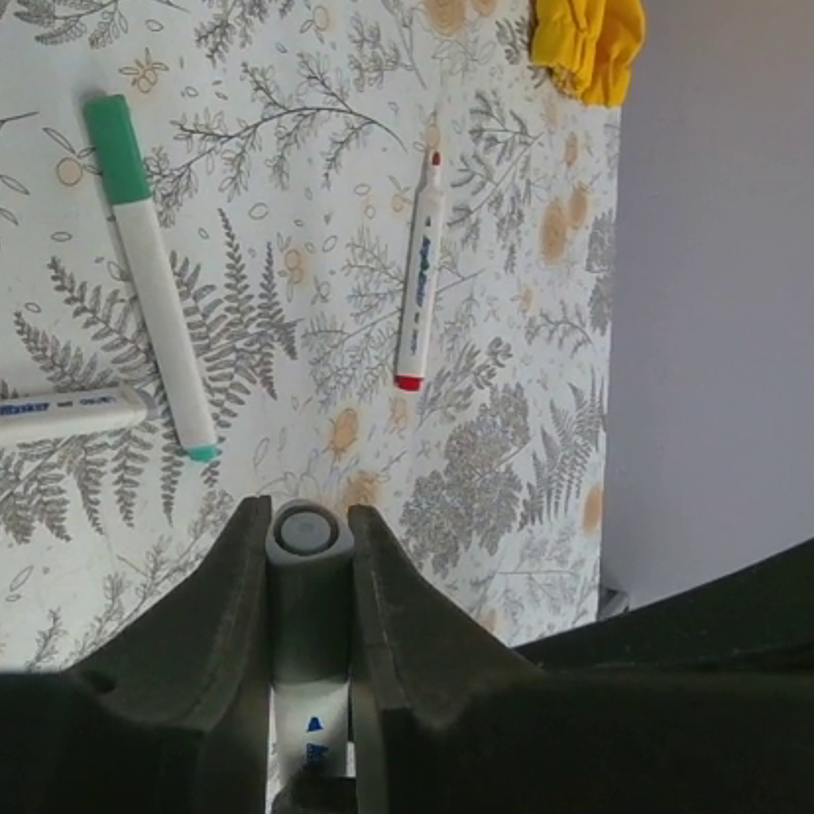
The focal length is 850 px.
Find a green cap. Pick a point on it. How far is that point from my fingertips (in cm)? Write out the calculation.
Where the fingertips would meet: at (316, 517), depth ≈ 14.9 cm
Green cap: at (107, 116), depth ≈ 24.7 cm
Ahead = object depth - fingertip depth = 24.7 - 14.9 = 9.8 cm
Right of the fingertips ≈ -6.3 cm
Down from the fingertips ≈ -10.5 cm
Distance = √(ahead² + right² + down²) = √(9.8² + (-6.3)² + (-10.5)²) = 15.7 cm
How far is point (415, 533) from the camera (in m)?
0.442
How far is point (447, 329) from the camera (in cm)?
44.0
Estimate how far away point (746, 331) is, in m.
0.637
